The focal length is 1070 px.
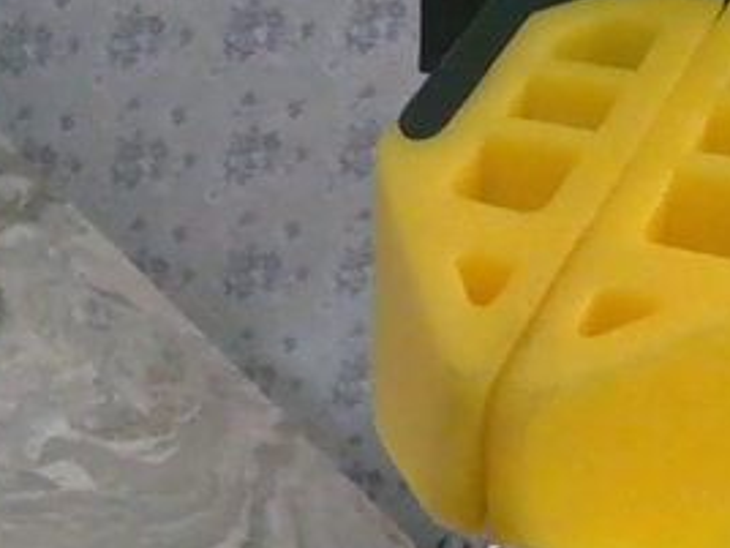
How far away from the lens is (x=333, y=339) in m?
0.807

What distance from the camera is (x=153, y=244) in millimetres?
819

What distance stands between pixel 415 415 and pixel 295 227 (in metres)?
0.706

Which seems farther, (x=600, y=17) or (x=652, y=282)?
(x=600, y=17)

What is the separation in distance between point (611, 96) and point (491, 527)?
0.047 metres

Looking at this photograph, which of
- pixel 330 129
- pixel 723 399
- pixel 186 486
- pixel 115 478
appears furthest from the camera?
pixel 330 129

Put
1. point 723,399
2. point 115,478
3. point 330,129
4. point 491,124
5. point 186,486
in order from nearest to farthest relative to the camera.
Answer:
point 723,399 < point 491,124 < point 115,478 < point 186,486 < point 330,129

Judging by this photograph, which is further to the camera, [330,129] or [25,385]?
[330,129]

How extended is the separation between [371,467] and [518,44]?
724mm

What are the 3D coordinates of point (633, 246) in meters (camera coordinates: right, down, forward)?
(0.023, -0.002, 0.090)

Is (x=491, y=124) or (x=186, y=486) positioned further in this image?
(x=186, y=486)

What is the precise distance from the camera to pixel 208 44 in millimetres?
781

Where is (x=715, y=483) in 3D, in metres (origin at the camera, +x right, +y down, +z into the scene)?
(0.030, 0.018, 0.088)

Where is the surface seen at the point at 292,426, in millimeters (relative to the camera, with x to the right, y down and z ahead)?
(-51, 108, 753)

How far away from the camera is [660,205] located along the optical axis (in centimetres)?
9.6

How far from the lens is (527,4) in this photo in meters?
0.124

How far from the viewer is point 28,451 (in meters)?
0.531

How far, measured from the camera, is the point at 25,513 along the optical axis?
19.58 inches

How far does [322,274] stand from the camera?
79.8cm

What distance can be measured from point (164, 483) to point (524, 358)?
53.7cm

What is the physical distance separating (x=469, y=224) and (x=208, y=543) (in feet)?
1.693

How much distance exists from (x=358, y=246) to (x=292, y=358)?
0.102 m

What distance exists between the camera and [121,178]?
0.813 meters
